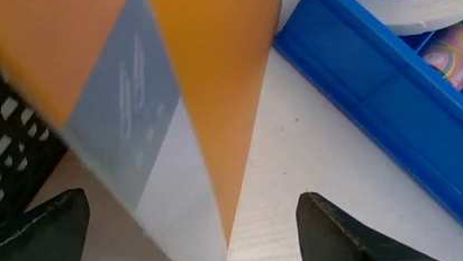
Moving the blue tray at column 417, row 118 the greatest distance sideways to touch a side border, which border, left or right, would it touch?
left

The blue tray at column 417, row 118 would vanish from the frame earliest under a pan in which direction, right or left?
left

